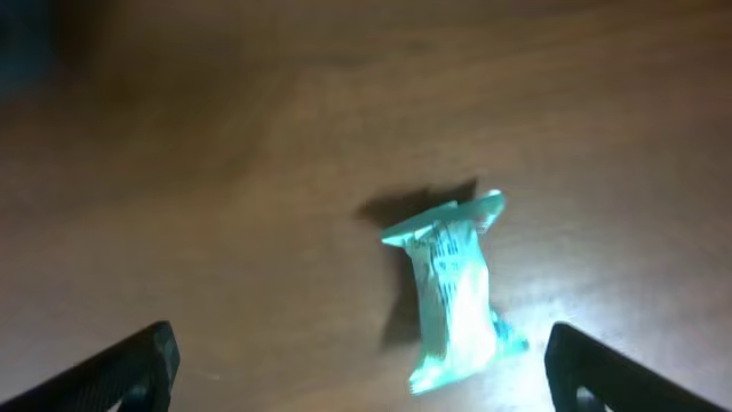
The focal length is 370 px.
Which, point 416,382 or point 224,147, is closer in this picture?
point 416,382

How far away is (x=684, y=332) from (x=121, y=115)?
0.438 metres

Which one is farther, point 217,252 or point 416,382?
point 217,252

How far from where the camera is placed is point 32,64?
0.839 ft

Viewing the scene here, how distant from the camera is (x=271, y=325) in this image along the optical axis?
26.4 cm

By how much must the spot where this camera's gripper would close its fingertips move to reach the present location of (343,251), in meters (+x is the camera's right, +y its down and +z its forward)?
(-0.013, -0.002, 0.170)

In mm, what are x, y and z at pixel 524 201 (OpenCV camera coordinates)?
(117, -2, 268)

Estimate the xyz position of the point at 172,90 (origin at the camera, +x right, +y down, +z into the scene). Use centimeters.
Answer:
(-13.4, -8.0, 25.9)

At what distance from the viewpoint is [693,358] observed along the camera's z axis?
27.4cm

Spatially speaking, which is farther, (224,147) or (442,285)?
(224,147)

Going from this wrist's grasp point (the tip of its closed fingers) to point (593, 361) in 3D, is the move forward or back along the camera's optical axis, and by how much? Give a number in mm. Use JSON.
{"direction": "back", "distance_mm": 19}

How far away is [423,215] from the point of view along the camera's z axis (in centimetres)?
24.0

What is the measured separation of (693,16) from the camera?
271 millimetres

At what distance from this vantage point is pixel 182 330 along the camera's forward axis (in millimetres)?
262

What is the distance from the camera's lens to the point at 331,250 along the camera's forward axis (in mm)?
264

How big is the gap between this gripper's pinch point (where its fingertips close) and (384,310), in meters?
0.177

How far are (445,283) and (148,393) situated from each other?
0.163m

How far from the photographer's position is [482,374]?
26.9 centimetres

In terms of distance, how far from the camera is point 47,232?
25.8 centimetres

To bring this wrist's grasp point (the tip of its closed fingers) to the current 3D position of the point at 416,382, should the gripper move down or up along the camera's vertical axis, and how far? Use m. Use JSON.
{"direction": "down", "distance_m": 0.078}

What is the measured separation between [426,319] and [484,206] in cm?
8.1

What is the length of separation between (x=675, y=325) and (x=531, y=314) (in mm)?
110

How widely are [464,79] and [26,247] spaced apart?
332 mm

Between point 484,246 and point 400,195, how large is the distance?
0.233 ft

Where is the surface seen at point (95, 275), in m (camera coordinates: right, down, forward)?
(-0.189, 0.049, 0.259)
